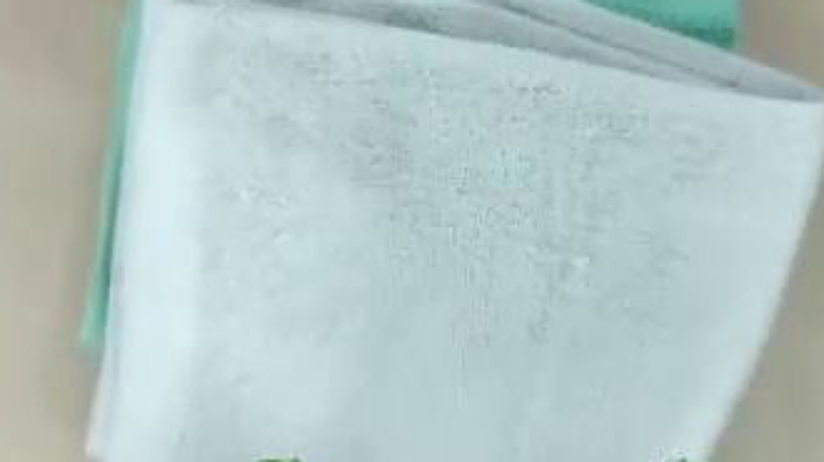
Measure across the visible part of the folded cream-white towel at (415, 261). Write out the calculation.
Real size ~ 18.5 cm
Edges: (117, 226), (776, 304)
Size in the image = sqrt((776 - 117)**2 + (304 - 226)**2) = 664 px
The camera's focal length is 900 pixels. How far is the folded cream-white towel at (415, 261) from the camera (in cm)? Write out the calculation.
Depth = focal length * real size / size in the image = 900 * 18.5 / 664 = 25.1 cm
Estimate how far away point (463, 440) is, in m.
0.255
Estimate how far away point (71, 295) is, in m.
0.275
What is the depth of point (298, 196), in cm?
23.4
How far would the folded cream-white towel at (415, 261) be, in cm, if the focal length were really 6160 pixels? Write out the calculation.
Depth = focal length * real size / size in the image = 6160 * 18.5 / 664 = 171.6 cm
